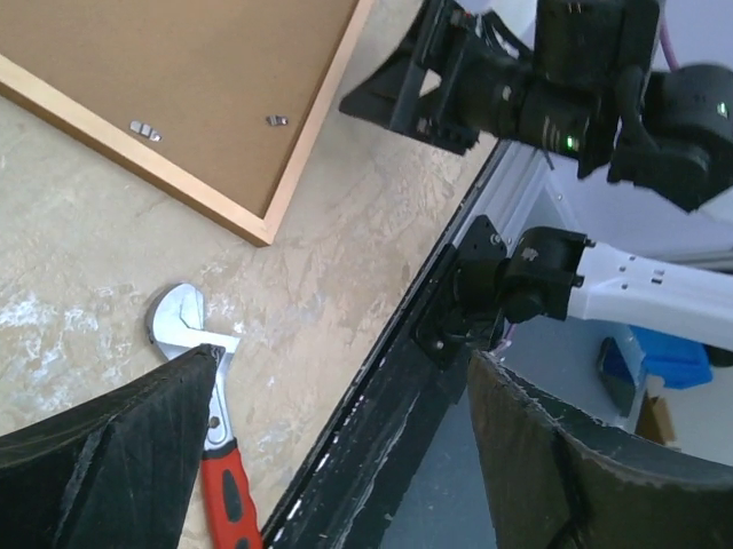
Looking through the camera, point [30, 431] is about 8.4 cm away.
The z-distance from the camera to point [105, 420] is 8.7 cm.
The distance from the camera to point [463, 58] is 36.2 cm.
